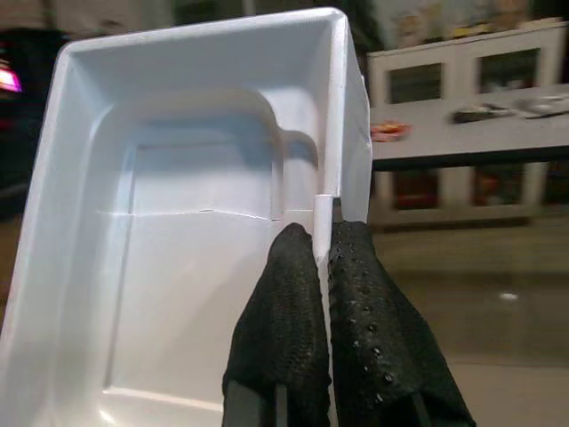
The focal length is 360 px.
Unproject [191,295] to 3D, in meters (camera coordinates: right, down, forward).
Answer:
(-0.034, 0.030, 0.129)

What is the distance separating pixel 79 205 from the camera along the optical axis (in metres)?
0.134

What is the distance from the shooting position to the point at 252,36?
11.2 cm

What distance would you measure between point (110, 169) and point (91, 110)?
2.3 cm

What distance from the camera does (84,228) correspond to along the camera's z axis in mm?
135

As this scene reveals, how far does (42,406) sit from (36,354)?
19 millimetres

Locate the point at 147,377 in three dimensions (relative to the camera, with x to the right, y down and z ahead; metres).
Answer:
(-0.050, 0.059, 0.129)

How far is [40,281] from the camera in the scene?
122 millimetres

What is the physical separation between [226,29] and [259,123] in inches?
1.31

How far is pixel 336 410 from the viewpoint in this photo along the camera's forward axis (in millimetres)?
60

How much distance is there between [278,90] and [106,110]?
0.069 meters

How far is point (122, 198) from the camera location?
14.5 cm

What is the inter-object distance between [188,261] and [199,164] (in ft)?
0.123

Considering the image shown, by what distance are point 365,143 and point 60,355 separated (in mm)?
130

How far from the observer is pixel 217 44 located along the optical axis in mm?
114

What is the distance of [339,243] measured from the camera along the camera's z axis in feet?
0.262

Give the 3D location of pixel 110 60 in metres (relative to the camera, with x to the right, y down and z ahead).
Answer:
(-0.061, -0.053, 0.124)

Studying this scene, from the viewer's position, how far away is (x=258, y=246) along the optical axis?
125 millimetres
